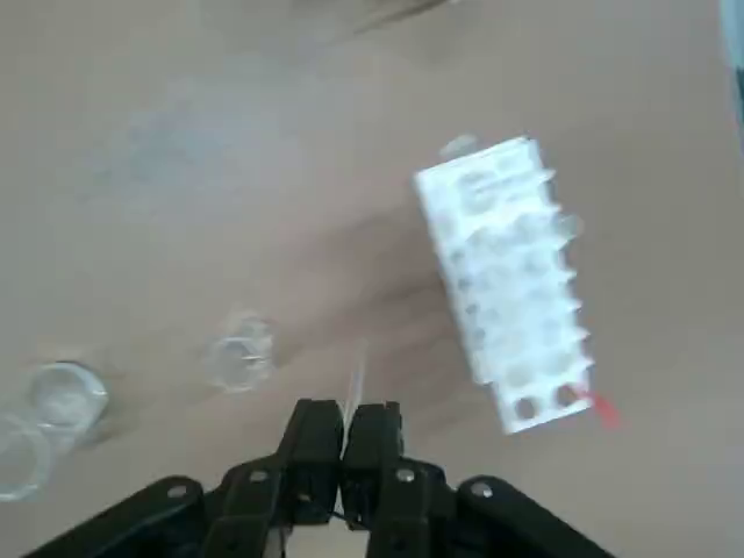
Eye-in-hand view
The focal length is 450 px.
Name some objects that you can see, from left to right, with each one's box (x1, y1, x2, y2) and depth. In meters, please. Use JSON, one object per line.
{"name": "clear plastic cup", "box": [27, 362, 108, 452], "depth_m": 0.435}
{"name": "clear plastic cup", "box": [206, 313, 274, 392], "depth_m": 0.440}

